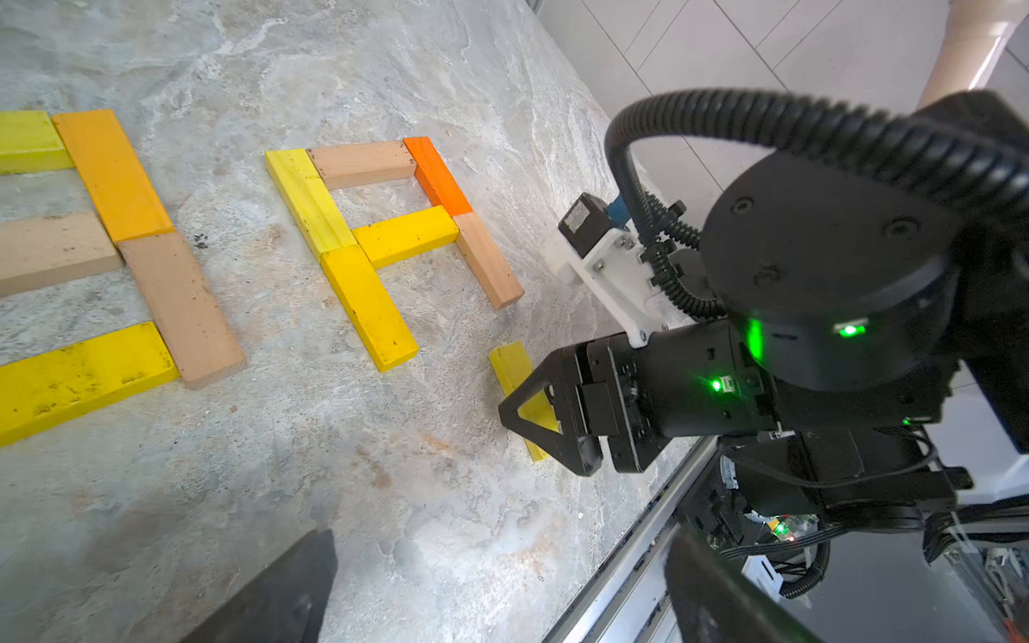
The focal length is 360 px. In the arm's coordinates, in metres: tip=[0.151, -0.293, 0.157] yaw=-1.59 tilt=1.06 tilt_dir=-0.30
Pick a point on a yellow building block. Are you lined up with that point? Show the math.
Yellow building block: pixel (409, 235)
Where the gripper would land if it went straight down: (386, 550)
Gap right in the picture ~ -0.018 m, after correcting for the viewing angle (in raw pixels, the point is right of the landing spot)
Gap up in the picture ~ 0.212 m
Picture right, in the arm's axes = (cos(yaw), sin(yaw)) = (cos(-1.59), sin(-1.59)) = (-0.019, -1.000)
Picture up, in the arm's axes = (-sin(yaw), cos(yaw)) = (1.000, -0.019)
Move = gap right * picture right + gap up * picture up = -0.018 * (-0.019, -1.000) + 0.212 * (1.000, -0.019) = (0.212, 0.014) m
Goal = tip + move = (0.151, -0.293) + (0.212, 0.014) = (0.363, -0.279) m
Distance to move = sqrt(0.212**2 + 0.014**2) = 0.212 m
Lined up (within 0.02 m)? 0.212 >= 0.02, so no
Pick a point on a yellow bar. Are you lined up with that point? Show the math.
Yellow bar: pixel (291, 168)
Where the gripper would land if it went straight down: (386, 550)
Gap right in the picture ~ -0.111 m
Gap up in the picture ~ 0.235 m
Picture right, in the arm's axes = (cos(yaw), sin(yaw)) = (cos(-1.59), sin(-1.59)) = (-0.019, -1.000)
Picture up, in the arm's axes = (-sin(yaw), cos(yaw)) = (1.000, -0.019)
Move = gap right * picture right + gap up * picture up = -0.111 * (-0.019, -1.000) + 0.235 * (1.000, -0.019) = (0.237, 0.107) m
Goal = tip + move = (0.151, -0.293) + (0.237, 0.107) = (0.388, -0.186) m
Distance to move = sqrt(0.237**2 + 0.107**2) = 0.260 m
Lined up (within 0.02 m)? 0.260 >= 0.02, so no
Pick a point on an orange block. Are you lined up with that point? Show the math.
Orange block: pixel (437, 181)
Where the gripper would land if it went straight down: (386, 550)
Gap right in the picture ~ -0.001 m
Gap up in the picture ~ 0.282 m
Picture right, in the arm's axes = (cos(yaw), sin(yaw)) = (cos(-1.59), sin(-1.59)) = (-0.019, -1.000)
Picture up, in the arm's axes = (-sin(yaw), cos(yaw)) = (1.000, -0.019)
Move = gap right * picture right + gap up * picture up = -0.001 * (-0.019, -1.000) + 0.282 * (1.000, -0.019) = (0.282, -0.004) m
Goal = tip + move = (0.151, -0.293) + (0.282, -0.004) = (0.433, -0.297) m
Distance to move = sqrt(0.282**2 + (-0.004)**2) = 0.282 m
Lined up (within 0.02 m)? 0.282 >= 0.02, so no
